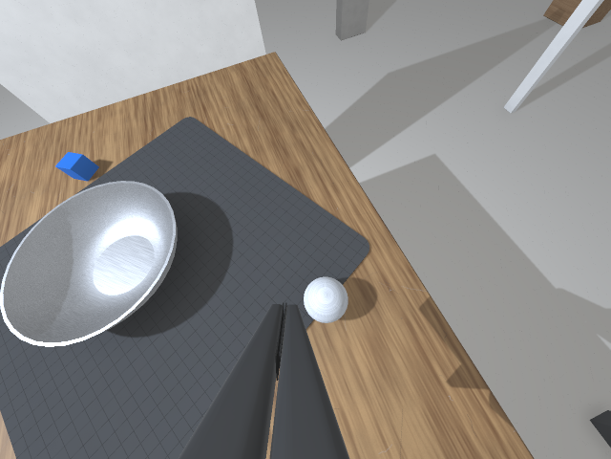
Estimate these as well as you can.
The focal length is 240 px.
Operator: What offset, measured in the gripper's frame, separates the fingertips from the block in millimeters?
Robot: The TCP reaches the block after a tool-frame translation of 322 mm left, 31 mm up and 248 mm forward.
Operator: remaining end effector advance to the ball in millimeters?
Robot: Measured along the approach axis, the fingertips are short of the ball by 65 mm.
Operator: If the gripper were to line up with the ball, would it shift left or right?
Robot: Aligning the TCP with the ball requires a shift to the right.
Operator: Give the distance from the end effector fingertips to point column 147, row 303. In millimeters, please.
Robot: Right now, point column 147, row 303 is 217 mm from the gripper tips.
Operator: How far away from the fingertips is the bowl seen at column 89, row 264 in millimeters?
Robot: The Euclidean distance from the gripper fingertips to the bowl is 298 mm.
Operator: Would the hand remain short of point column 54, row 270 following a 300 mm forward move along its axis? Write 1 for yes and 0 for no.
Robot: 0
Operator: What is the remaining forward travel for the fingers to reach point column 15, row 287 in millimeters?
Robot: Moving straight along its axis, the tool tip reaches the level of point column 15, row 287 after 93 mm.
